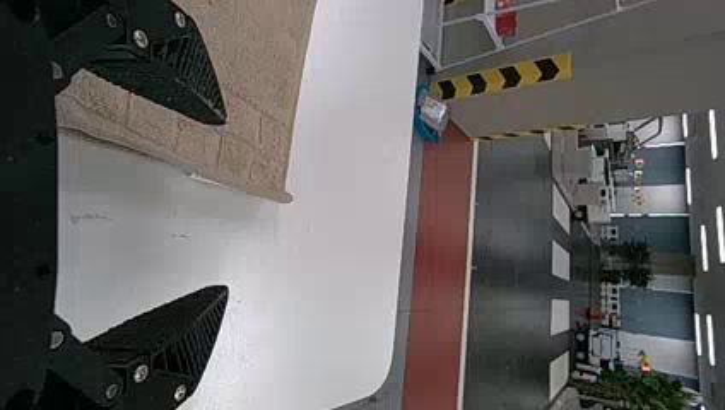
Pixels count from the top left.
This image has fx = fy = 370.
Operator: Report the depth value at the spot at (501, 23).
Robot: I'd estimate 1.93 m.
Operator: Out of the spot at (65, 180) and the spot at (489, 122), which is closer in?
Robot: the spot at (65, 180)
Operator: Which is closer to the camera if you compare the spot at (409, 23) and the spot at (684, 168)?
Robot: The spot at (409, 23), I think.
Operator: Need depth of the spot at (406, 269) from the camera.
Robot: 2.09 m.
